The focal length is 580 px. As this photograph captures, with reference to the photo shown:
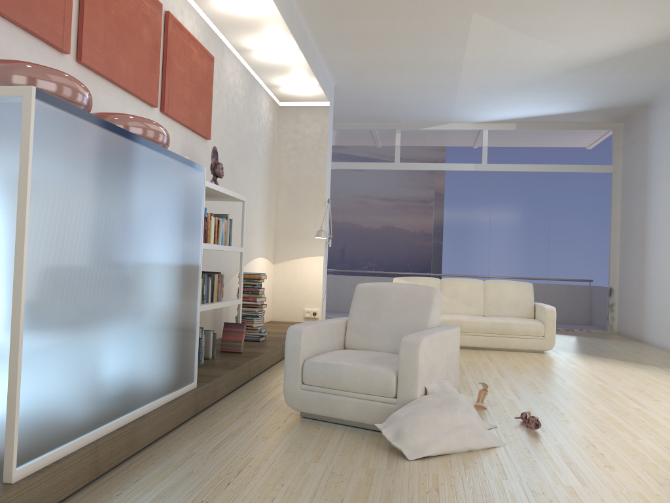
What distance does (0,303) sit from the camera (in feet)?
6.72

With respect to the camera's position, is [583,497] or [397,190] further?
[397,190]

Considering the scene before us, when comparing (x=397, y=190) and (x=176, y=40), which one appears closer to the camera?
(x=176, y=40)

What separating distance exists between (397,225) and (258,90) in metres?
10.0

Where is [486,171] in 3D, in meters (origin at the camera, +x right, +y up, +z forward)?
(2.68, 1.42, 10.27)

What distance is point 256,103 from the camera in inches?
279

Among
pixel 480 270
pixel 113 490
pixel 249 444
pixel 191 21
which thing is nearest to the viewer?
pixel 113 490

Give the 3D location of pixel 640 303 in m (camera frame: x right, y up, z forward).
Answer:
(4.64, -0.79, 8.80)

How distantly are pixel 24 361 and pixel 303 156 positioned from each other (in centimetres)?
632

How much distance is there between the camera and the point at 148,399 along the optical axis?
3.02 metres

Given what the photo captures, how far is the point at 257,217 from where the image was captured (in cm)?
727

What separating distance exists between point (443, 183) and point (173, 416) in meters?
7.96

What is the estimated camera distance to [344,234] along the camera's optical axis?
51.6ft

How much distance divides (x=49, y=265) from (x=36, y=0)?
165 cm

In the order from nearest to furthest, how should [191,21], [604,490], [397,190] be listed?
[604,490]
[191,21]
[397,190]

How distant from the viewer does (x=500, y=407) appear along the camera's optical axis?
13.6ft

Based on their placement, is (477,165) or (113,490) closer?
(113,490)

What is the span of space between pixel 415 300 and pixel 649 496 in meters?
1.81

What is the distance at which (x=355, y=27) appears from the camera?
6376 mm

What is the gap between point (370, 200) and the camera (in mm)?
16175

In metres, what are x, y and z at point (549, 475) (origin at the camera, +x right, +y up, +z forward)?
(1.03, -1.07, 2.79)

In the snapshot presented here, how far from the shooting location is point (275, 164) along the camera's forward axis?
8.03m

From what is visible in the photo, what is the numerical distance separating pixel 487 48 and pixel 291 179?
121 inches
